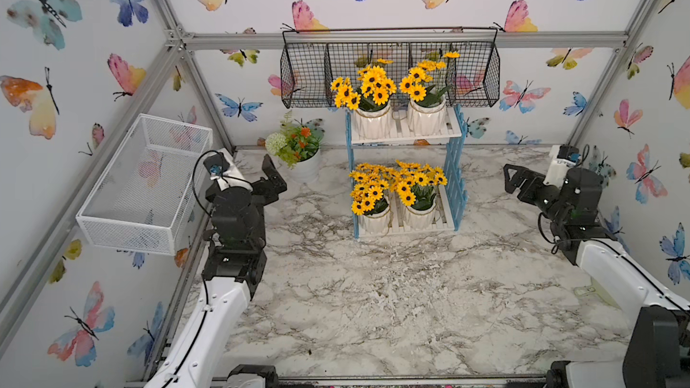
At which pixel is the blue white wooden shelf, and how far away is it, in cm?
(439, 152), 122.3 cm
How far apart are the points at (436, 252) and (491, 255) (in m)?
0.149
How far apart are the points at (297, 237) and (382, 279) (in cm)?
27.0
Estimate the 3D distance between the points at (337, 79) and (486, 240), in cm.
59.3
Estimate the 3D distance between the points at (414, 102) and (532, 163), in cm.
56.5
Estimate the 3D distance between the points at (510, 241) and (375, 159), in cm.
49.2
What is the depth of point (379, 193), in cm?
86.8
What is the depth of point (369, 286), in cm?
92.4
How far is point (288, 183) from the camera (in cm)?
114.3
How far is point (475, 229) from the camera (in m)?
1.029
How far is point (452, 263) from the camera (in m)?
0.964
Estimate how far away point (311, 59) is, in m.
0.980
